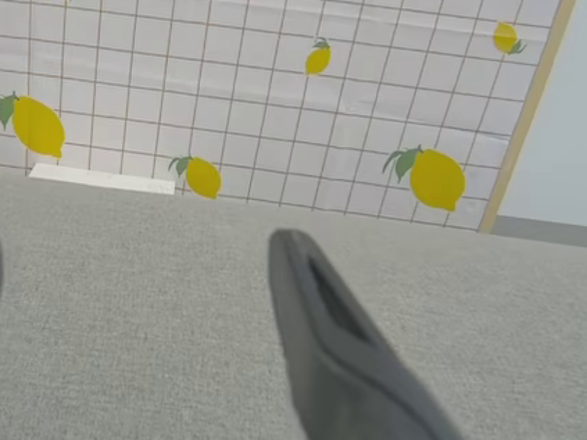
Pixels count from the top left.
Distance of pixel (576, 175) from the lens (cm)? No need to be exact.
The depth is 128 centimeters.
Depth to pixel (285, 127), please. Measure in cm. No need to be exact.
99 centimeters.
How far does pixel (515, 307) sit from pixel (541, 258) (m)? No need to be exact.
They're about 0.09 meters apart.
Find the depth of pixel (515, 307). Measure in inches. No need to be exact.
The camera is 17 inches from pixel (515, 307).
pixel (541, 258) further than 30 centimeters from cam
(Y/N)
Y.
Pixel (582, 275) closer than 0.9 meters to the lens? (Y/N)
Y.
